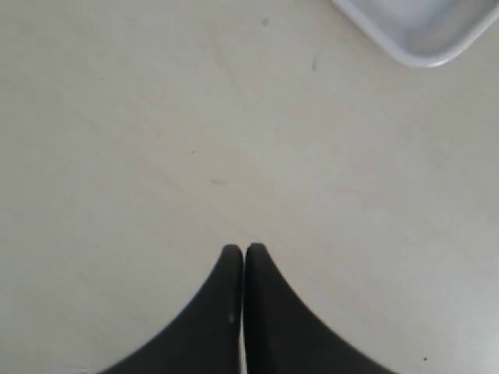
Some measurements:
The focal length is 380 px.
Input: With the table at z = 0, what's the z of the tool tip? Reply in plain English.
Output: The fingertips are 0.15m off the table.
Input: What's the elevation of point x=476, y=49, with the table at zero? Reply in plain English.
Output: Measured up from the table, point x=476, y=49 is at 0.00m.
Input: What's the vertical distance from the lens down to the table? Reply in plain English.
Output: The lens's height over the table is 0.25m.
